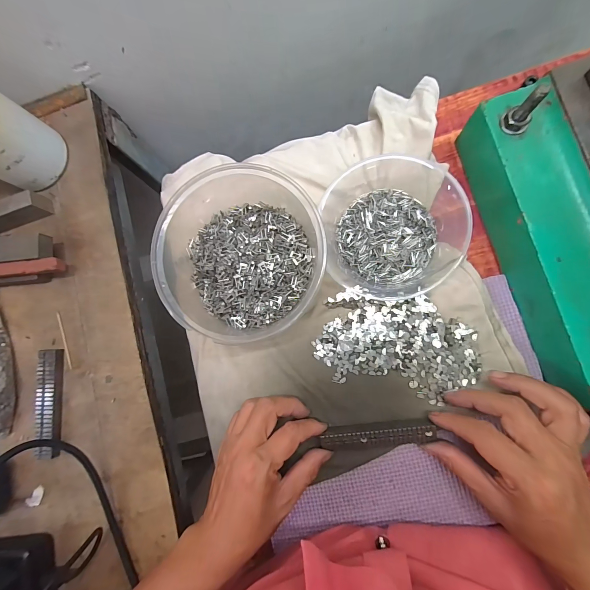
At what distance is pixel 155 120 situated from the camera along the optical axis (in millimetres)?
385

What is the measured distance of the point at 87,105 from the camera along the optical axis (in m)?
0.310

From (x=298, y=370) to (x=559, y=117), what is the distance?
29.3 centimetres

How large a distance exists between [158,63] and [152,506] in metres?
0.469

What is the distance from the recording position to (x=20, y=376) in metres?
0.287

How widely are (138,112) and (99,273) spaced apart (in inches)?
8.58

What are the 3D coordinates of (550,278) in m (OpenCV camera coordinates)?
(0.193, -0.013, 0.223)

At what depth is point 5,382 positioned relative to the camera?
0.898ft

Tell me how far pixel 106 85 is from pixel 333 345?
373 millimetres

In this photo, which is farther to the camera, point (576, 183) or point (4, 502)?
point (4, 502)

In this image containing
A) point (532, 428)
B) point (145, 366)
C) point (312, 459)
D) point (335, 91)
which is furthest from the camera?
point (335, 91)

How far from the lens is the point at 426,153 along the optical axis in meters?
0.275

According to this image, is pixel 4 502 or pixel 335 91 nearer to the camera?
pixel 4 502

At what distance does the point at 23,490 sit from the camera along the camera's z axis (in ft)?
0.911

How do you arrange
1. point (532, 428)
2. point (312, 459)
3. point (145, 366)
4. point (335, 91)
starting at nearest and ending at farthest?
1. point (532, 428)
2. point (312, 459)
3. point (145, 366)
4. point (335, 91)

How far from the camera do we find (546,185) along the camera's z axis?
8.91 inches

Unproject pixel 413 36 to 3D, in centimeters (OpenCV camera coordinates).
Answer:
(15.0, -32.6, 37.2)

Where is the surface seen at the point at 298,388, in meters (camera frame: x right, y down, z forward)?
(0.003, 0.089, 0.281)

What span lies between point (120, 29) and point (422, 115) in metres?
0.325

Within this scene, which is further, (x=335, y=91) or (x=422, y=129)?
(x=335, y=91)

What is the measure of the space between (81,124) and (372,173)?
309 mm

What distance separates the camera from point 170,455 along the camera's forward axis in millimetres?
276

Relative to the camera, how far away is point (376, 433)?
0.844ft
